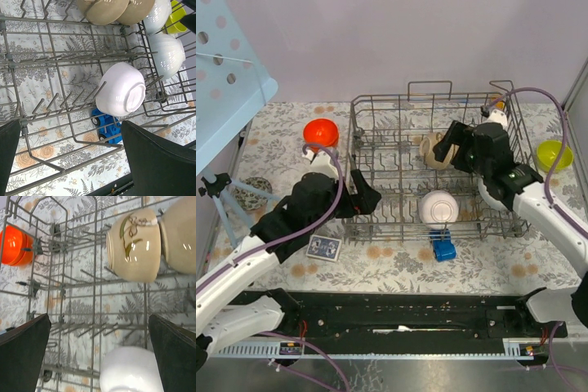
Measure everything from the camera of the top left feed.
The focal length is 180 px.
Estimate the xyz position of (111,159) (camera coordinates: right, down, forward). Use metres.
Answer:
(0.032, 0.148, 0.432)

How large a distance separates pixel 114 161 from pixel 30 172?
206 mm

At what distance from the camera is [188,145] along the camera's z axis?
64.9 cm

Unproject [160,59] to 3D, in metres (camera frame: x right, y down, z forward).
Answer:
(0.142, -0.088, 0.429)

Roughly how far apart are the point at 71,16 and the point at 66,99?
0.719 ft

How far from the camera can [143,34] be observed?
1.623 ft

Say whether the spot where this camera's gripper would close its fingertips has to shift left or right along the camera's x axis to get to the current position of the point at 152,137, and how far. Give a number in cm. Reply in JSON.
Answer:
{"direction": "right", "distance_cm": 5.4}

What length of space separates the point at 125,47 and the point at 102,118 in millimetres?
239

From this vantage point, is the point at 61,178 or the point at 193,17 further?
the point at 61,178

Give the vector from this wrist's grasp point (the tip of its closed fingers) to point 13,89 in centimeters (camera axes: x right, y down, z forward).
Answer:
(-13.9, -3.6, 16.8)

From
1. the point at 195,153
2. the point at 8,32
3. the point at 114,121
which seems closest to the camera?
the point at 195,153

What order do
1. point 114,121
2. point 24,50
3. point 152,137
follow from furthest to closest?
point 114,121 → point 24,50 → point 152,137

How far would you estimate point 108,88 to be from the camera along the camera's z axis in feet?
1.036

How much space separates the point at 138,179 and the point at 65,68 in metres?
0.317

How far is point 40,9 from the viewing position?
1.238 ft

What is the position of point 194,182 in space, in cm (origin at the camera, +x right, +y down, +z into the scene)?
(3.3, 3.0, 6.6)

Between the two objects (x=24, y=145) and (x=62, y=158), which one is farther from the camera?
(x=62, y=158)

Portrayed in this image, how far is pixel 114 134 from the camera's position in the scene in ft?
1.316

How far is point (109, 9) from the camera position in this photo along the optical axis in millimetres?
349

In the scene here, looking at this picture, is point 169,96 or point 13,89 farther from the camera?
point 169,96

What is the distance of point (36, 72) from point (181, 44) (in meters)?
0.347

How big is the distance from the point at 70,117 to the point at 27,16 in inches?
9.26

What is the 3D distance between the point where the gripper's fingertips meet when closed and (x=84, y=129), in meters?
0.256

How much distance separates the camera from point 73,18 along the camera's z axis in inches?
16.94

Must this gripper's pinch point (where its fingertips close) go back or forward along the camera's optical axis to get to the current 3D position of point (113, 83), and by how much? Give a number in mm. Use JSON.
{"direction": "forward", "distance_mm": 167}

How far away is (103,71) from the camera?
0.462 metres

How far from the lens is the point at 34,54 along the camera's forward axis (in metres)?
0.353
